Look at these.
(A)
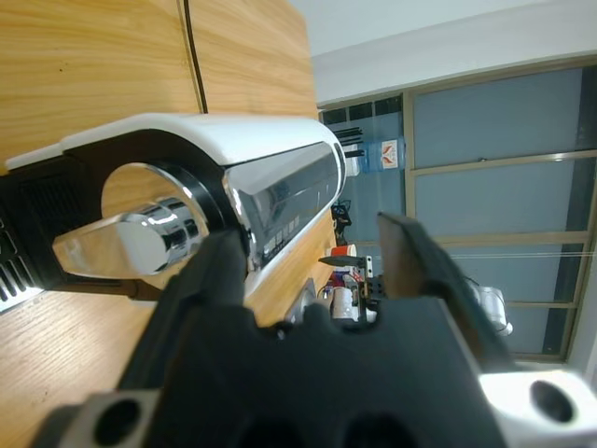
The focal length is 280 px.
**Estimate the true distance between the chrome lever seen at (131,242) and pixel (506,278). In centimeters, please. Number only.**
241

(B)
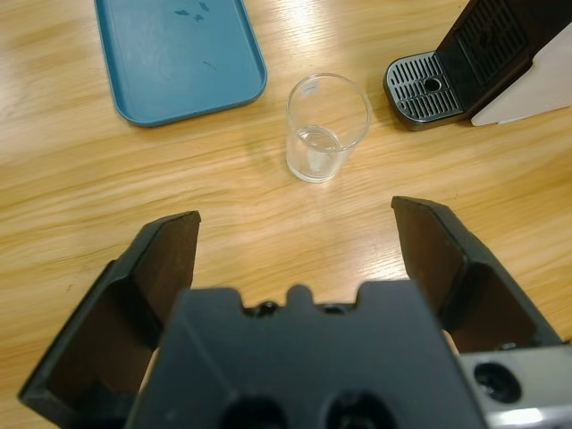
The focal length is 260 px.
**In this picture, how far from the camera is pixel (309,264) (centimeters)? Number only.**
28

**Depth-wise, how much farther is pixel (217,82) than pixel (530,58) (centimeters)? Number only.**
9

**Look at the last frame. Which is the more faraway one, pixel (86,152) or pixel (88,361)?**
pixel (86,152)

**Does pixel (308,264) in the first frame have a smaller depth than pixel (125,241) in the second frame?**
Nope

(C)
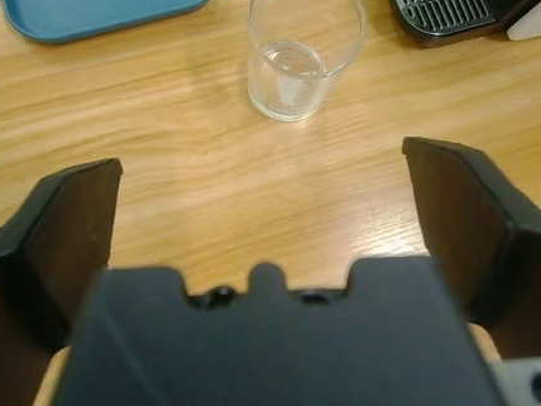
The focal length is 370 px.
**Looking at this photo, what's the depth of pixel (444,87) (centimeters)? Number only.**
31

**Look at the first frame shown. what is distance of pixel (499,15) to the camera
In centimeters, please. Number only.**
134

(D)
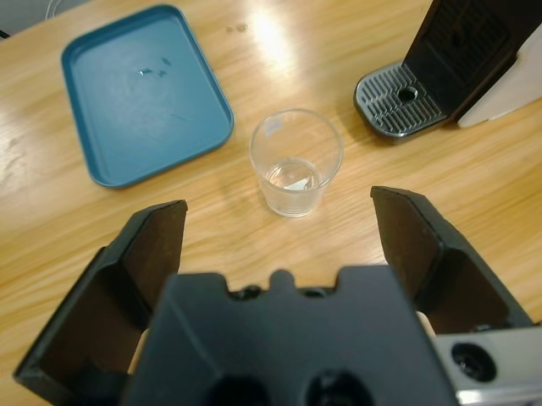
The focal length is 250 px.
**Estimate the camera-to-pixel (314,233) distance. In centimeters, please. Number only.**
26

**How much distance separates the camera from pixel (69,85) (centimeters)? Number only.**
31

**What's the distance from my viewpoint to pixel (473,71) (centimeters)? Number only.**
21

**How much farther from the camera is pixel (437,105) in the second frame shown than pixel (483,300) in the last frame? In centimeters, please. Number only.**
23

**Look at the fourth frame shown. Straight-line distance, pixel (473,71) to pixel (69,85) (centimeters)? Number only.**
44

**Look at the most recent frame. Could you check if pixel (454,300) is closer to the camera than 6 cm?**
Nope

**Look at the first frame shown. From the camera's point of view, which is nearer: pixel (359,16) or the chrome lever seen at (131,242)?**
chrome lever seen at (131,242)

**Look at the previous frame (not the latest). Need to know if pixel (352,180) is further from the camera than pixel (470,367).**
Yep

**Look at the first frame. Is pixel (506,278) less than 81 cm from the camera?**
Nope

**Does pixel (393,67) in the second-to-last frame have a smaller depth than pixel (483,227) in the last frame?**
Nope

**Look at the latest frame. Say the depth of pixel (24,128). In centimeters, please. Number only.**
30

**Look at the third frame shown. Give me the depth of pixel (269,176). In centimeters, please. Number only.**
29

